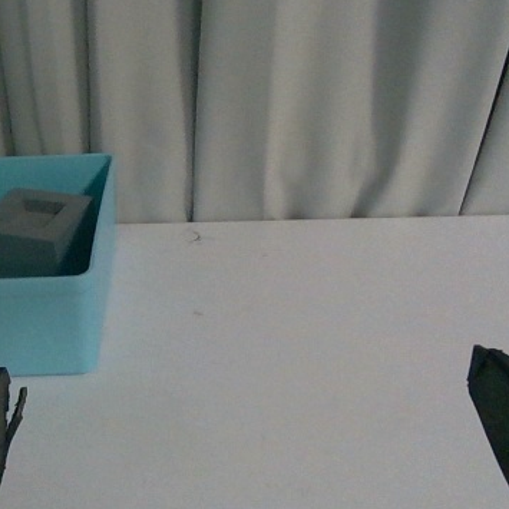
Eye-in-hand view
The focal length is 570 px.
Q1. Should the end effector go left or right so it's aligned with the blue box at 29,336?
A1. Left.

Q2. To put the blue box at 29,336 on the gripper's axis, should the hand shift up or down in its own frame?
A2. Down.

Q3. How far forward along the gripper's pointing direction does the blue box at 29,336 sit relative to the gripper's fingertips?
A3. Approx. 27.1 cm.

